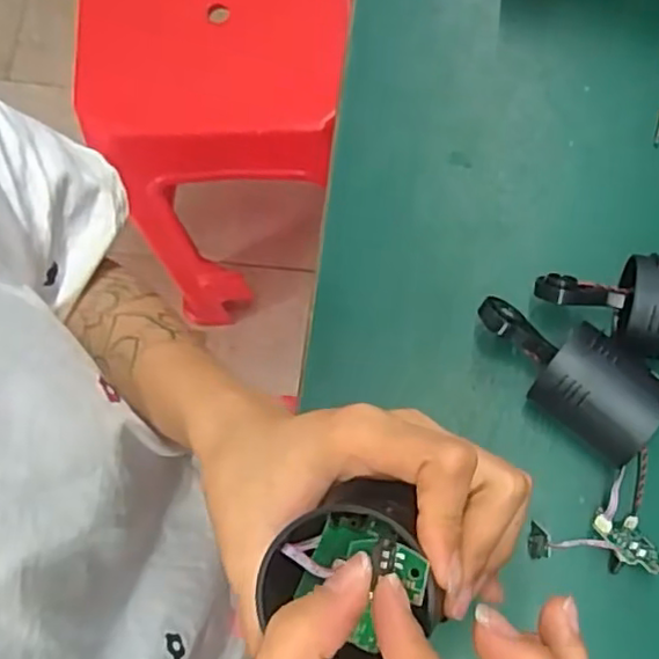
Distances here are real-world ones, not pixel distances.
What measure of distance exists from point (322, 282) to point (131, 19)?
53.3cm

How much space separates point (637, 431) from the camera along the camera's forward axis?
34.6cm

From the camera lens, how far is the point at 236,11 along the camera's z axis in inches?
33.26

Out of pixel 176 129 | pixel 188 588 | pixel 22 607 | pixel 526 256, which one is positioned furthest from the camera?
pixel 176 129

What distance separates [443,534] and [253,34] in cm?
74.5

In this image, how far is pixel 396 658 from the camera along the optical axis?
184 millimetres

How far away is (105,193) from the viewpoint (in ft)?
1.378

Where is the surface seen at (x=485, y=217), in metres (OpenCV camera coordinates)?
(0.101, -0.070, 0.450)

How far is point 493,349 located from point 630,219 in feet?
0.399

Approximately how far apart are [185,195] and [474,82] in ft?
2.874

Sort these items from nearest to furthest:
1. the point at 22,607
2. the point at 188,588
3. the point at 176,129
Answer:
the point at 22,607
the point at 188,588
the point at 176,129

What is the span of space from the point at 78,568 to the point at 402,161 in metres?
0.292

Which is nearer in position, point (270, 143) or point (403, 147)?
point (403, 147)

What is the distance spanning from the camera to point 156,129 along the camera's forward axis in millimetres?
814

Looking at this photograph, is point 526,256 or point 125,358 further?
point 526,256

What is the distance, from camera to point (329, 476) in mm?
233

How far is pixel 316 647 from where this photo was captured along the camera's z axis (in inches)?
7.47

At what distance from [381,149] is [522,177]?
0.091 meters

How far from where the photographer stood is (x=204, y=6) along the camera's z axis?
84.9 centimetres

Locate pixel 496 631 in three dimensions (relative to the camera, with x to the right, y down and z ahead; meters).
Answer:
(0.044, 0.081, 0.181)

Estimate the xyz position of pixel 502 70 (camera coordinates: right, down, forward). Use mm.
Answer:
(117, -171, 478)

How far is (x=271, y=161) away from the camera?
2.749ft

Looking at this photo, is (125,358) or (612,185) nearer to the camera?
(125,358)
